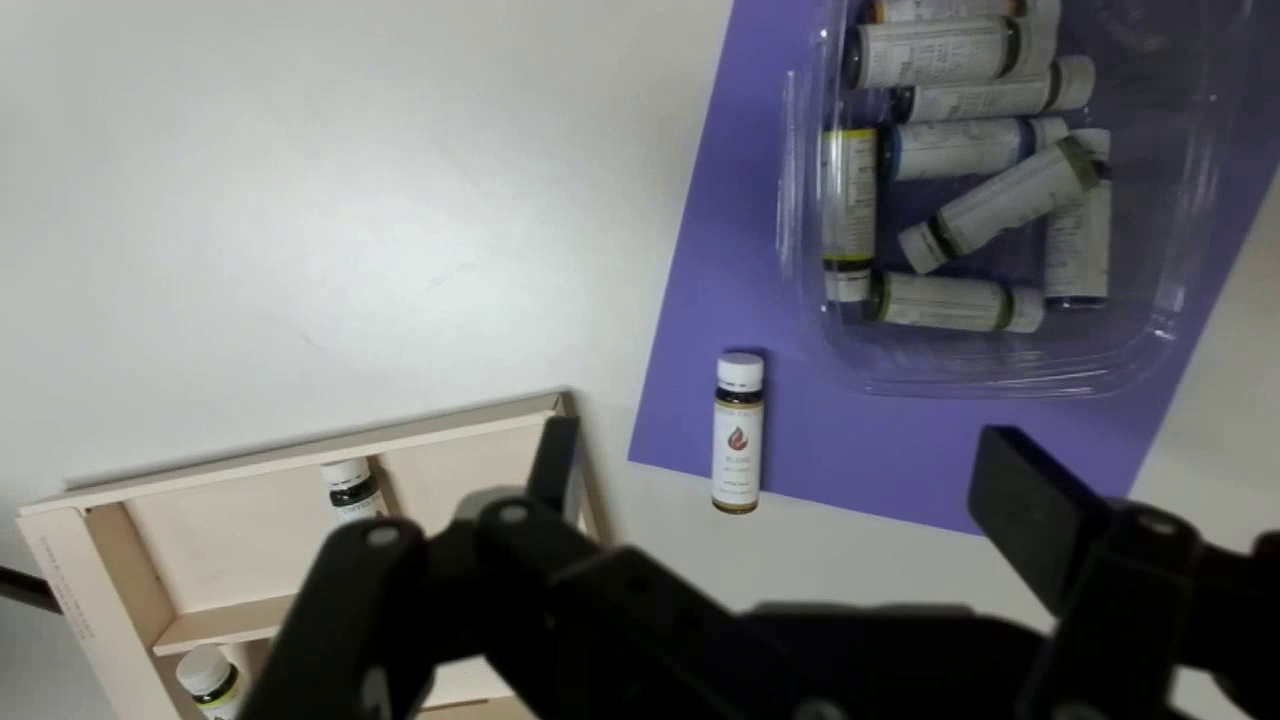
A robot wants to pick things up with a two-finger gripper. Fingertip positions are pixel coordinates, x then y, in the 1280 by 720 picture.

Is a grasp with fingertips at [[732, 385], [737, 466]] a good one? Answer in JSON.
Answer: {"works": false, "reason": "too_narrow"}

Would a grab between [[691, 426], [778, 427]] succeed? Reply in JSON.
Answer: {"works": true}

